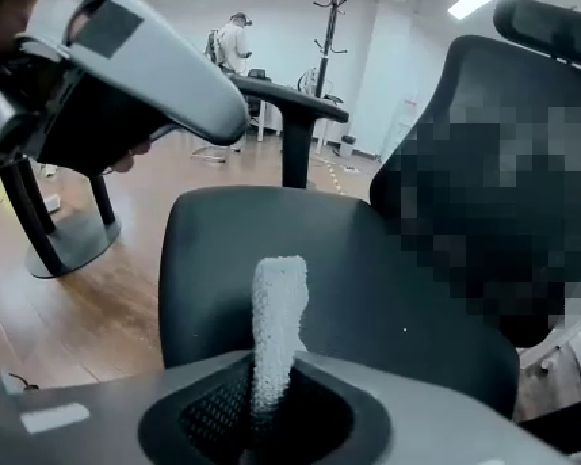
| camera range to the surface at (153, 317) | 56.4 centimeters |
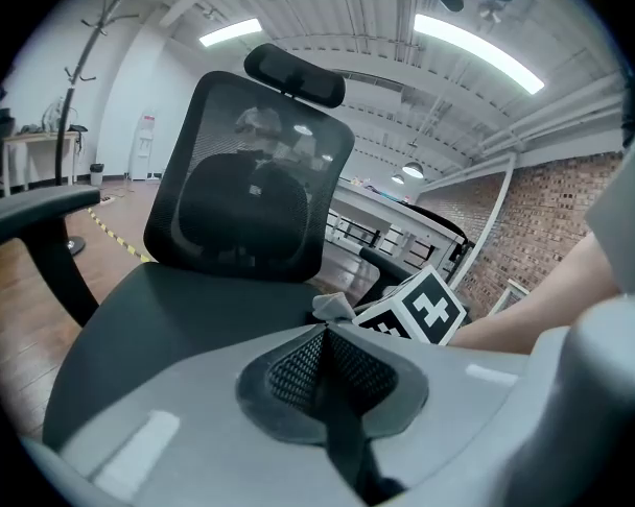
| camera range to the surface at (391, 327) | 12.3 centimeters |
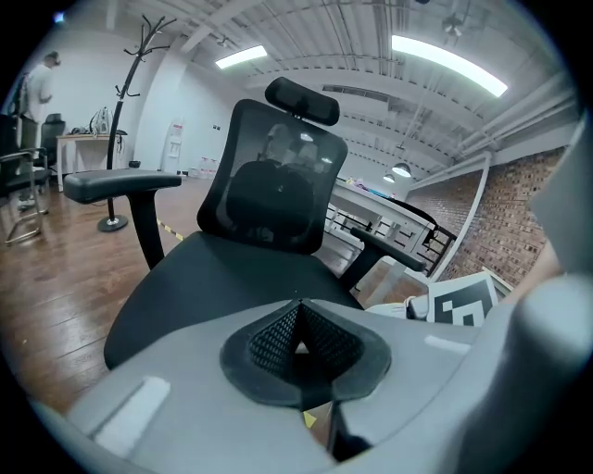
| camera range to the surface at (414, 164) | 378.5 centimeters |
